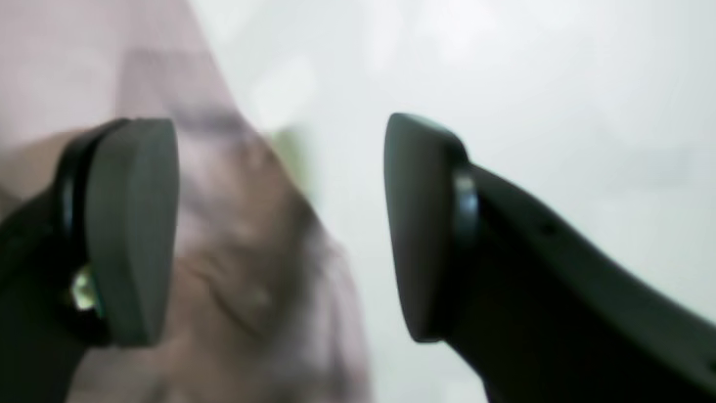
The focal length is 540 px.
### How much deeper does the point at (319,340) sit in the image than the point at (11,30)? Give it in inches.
1.8 inches

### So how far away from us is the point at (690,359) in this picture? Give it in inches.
2.3 inches

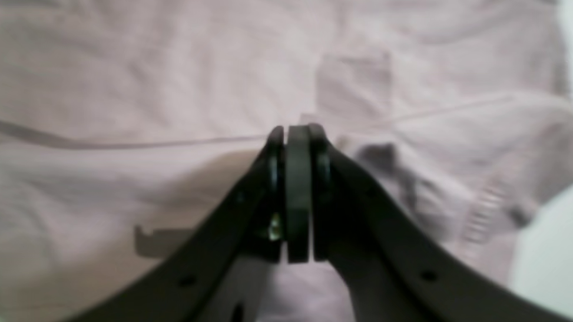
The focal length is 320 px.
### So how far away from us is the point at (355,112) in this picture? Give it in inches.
6.9 inches

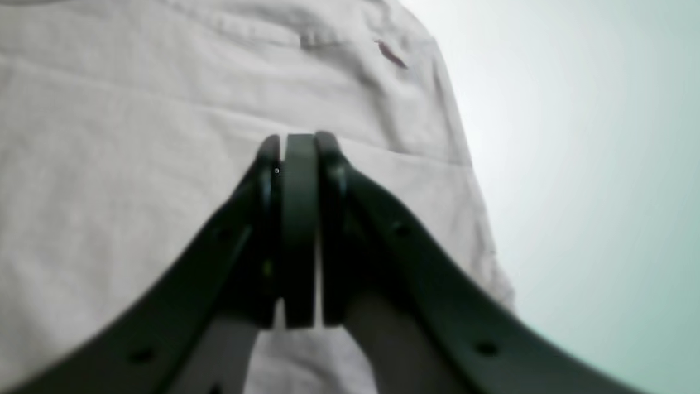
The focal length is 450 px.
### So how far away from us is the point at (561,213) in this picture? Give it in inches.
11.9 inches

